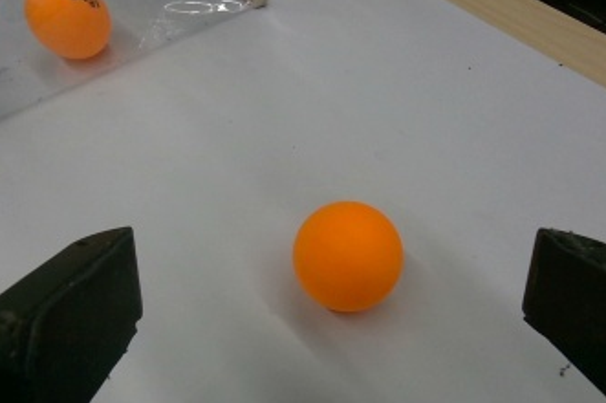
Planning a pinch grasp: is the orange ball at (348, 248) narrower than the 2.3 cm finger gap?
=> no
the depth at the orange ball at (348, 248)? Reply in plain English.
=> I'd say 12.9 cm.
